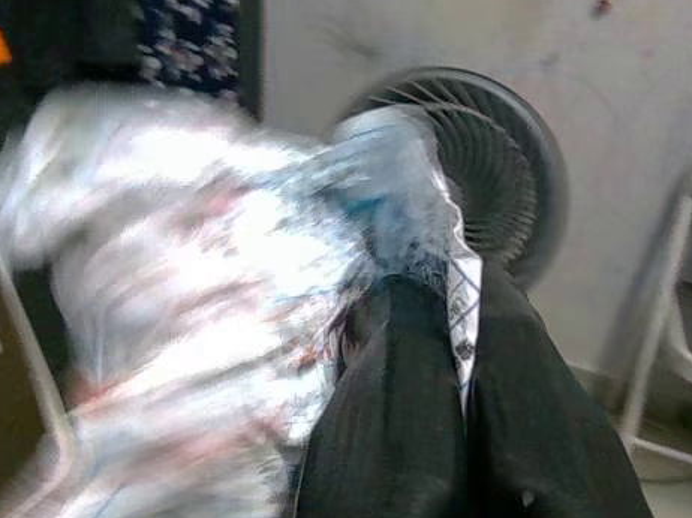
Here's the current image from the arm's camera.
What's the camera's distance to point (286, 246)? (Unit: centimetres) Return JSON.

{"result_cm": 11.1}

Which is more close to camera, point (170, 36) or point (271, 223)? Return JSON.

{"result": "point (271, 223)"}

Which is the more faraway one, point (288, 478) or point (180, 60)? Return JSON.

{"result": "point (180, 60)"}

